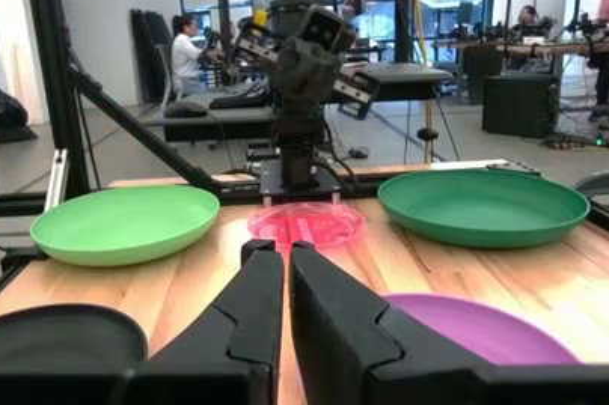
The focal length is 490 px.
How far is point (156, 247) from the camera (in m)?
0.574
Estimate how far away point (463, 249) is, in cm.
57.1
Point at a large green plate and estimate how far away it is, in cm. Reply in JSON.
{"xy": [480, 207], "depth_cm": 67.6}
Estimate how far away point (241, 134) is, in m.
1.257
